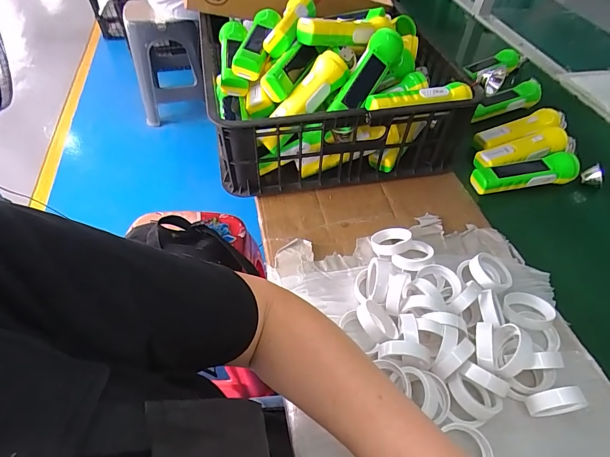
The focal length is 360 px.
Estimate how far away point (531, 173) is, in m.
0.558
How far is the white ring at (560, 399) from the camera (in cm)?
36.0
